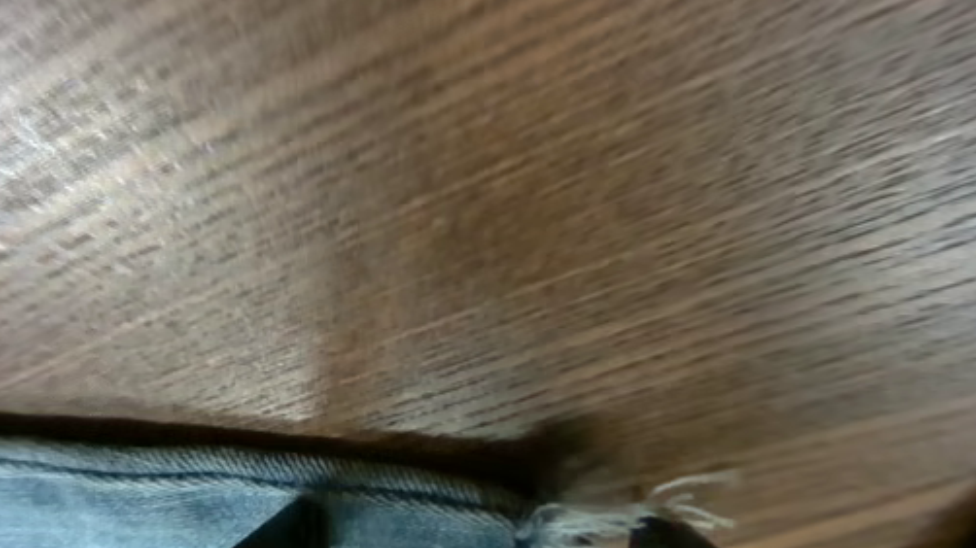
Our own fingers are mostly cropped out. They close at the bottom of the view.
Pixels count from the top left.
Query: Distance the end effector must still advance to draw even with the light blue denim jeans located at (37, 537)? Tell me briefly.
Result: Roughly 7 mm ahead of the tips.
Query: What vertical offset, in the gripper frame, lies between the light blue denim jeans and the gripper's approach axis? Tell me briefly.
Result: Roughly 9 mm down.
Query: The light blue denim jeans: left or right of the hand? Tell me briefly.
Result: Hmm, left.
